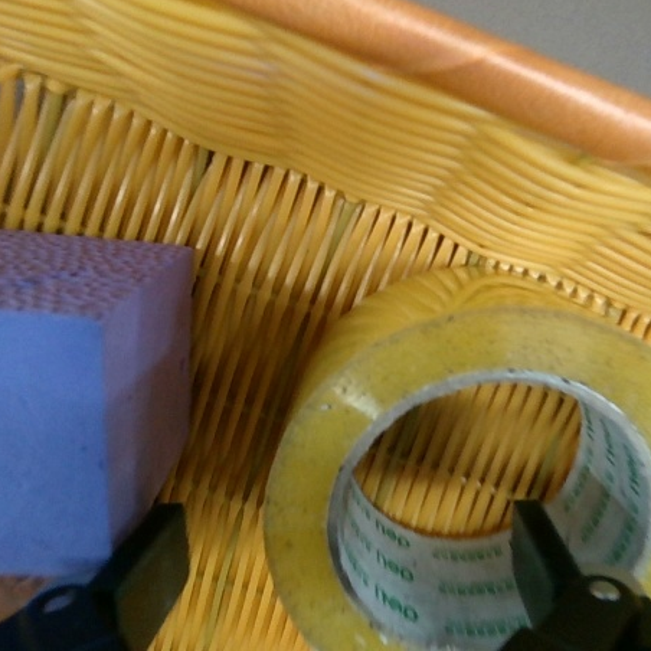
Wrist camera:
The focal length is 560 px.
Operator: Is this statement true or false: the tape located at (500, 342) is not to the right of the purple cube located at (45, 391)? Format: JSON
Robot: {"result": "false"}
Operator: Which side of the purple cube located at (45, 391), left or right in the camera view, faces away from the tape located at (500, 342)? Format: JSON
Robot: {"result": "left"}
